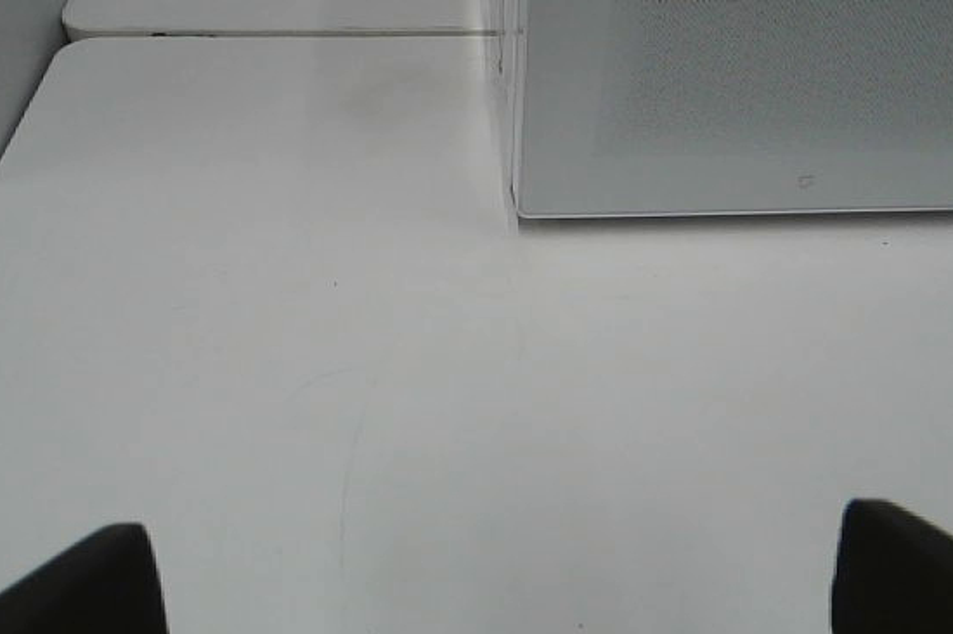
How far is the microwave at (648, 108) beyond where the jaws currently end, along the gripper axis?
404 mm
What planar move lines the claw up with the microwave, no forward motion?
Right by 89 mm; up by 43 mm
